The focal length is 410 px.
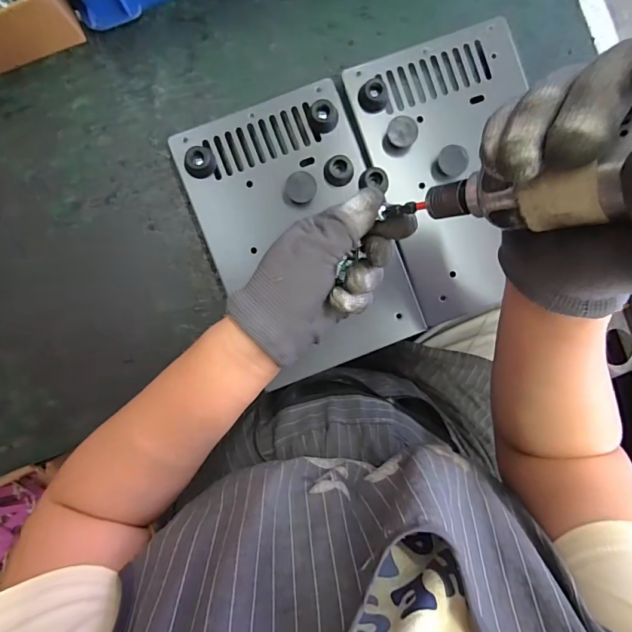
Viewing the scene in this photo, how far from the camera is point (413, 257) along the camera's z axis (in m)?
0.347

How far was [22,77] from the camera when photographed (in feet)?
1.157

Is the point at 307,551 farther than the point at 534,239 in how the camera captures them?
Yes

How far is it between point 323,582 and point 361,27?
421mm

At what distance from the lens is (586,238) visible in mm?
167

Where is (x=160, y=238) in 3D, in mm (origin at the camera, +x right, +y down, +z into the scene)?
(-137, -69, 359)

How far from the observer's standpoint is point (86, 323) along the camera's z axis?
361mm

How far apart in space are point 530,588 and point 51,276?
16.17 inches

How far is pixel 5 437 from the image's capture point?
357mm

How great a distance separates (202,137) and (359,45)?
6.37 inches

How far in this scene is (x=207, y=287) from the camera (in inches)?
14.10

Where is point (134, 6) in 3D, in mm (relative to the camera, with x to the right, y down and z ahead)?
(-151, -258, 339)

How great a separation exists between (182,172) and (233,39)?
0.129 m

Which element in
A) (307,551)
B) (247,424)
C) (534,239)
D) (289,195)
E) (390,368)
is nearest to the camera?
(534,239)

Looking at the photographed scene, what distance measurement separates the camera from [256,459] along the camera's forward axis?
1.268 ft

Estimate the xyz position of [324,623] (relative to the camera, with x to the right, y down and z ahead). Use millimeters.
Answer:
(4, 146, 193)

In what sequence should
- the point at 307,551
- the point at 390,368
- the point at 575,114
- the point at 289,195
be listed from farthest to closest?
the point at 390,368, the point at 289,195, the point at 307,551, the point at 575,114

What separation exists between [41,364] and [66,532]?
156mm

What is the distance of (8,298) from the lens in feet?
1.155

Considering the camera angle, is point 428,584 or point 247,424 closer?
point 428,584

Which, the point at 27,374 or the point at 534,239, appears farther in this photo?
the point at 27,374

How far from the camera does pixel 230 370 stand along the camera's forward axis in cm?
26.5

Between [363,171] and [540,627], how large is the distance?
0.318 metres
